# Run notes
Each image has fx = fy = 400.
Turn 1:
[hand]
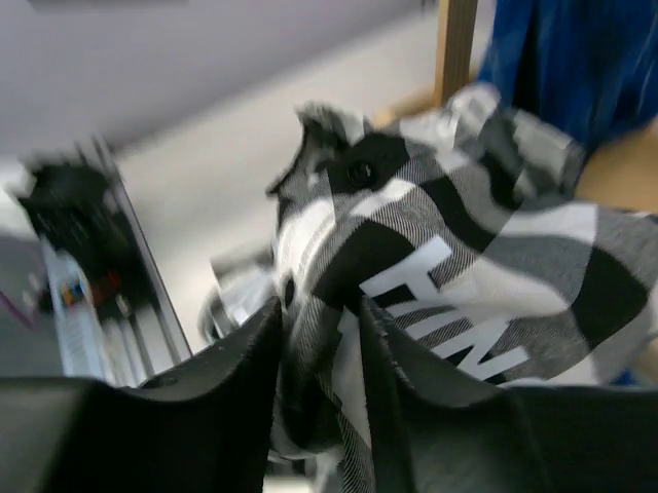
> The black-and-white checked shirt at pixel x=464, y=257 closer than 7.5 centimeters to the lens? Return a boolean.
False
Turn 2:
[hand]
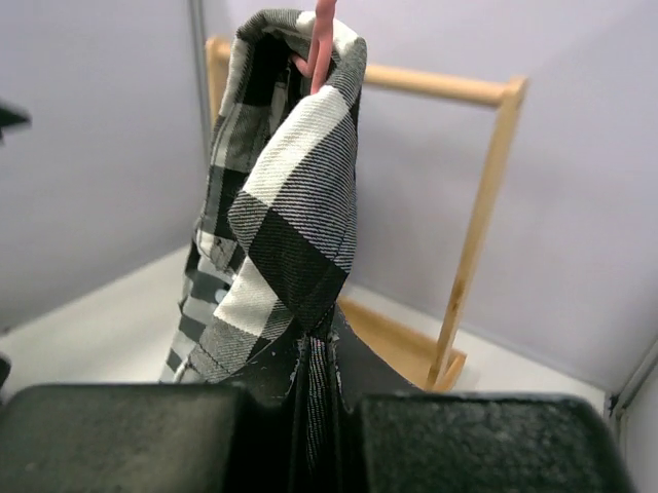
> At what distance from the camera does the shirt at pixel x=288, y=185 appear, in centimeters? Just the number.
10.6
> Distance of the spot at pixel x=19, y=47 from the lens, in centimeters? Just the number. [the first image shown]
57.0
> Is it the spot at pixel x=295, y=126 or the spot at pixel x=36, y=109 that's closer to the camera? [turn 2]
spot at pixel x=295, y=126
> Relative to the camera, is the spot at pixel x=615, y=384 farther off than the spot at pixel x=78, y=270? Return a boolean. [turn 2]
False
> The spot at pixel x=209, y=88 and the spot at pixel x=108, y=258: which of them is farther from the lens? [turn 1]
spot at pixel x=209, y=88
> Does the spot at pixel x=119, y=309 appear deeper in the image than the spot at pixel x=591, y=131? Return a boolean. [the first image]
True
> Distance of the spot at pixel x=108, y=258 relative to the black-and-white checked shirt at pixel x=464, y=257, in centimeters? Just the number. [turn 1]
46.2
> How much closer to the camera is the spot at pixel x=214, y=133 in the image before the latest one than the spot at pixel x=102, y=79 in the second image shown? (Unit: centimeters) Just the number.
24.4
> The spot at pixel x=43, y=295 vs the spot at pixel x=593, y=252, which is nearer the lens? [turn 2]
spot at pixel x=593, y=252
